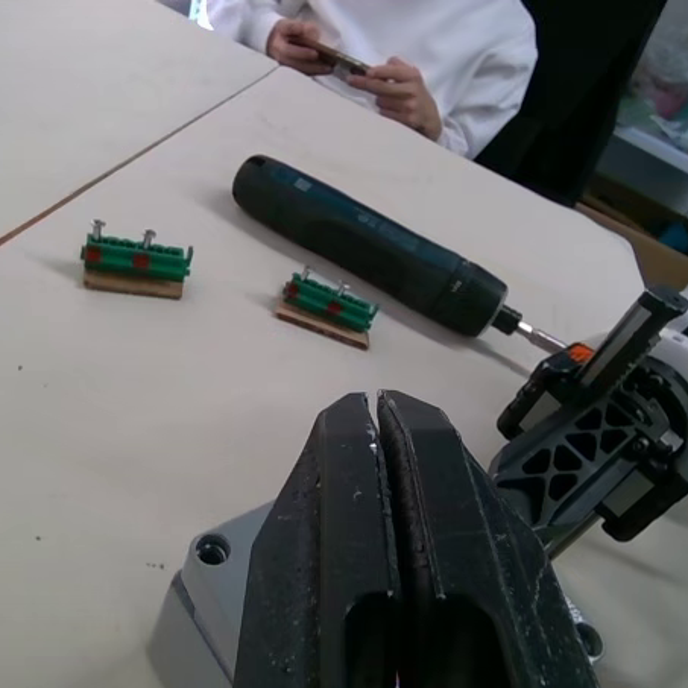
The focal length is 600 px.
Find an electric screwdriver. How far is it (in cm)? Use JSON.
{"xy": [445, 287], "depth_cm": 33.3}
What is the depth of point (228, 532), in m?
0.145
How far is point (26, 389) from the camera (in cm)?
21.2
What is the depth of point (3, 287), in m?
0.241
